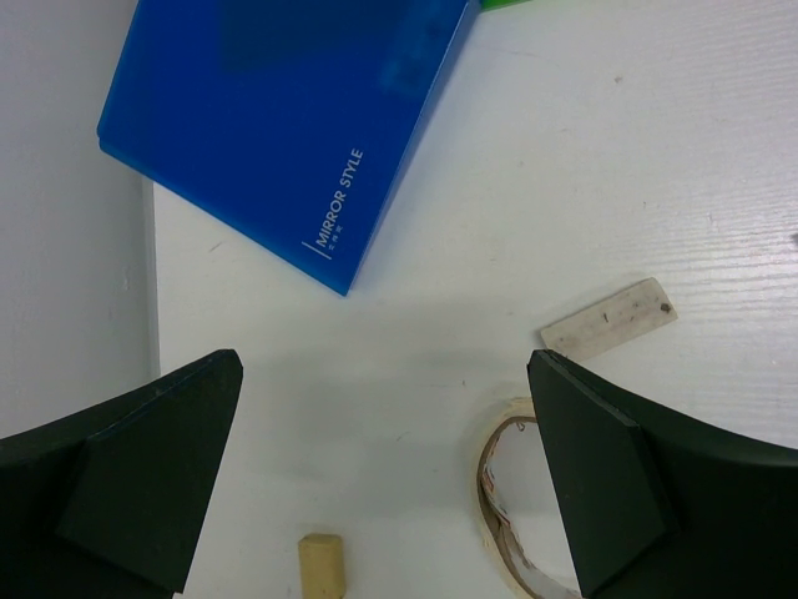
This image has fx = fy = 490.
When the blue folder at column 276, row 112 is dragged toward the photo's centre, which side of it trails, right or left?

left

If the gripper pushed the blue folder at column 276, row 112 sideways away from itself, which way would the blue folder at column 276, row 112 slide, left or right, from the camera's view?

left

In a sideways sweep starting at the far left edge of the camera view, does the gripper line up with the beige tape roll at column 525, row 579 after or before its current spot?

after

